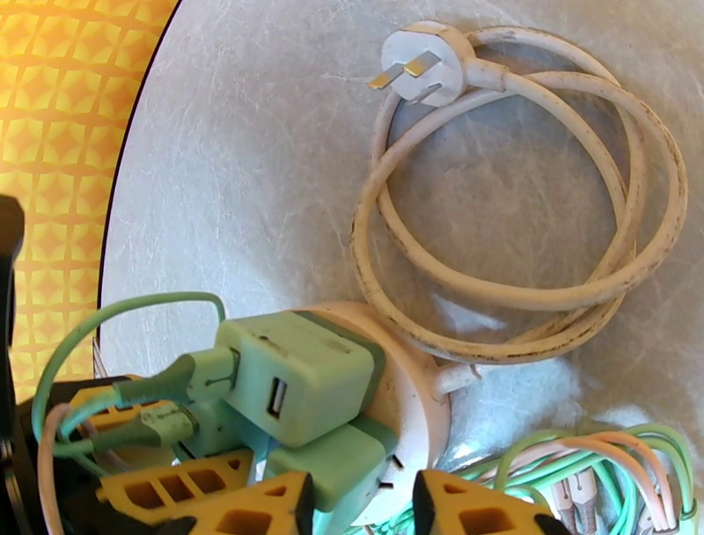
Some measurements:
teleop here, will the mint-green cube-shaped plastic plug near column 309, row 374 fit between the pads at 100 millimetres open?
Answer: Yes.
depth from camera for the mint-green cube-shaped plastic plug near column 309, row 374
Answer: Around 3.8 inches.
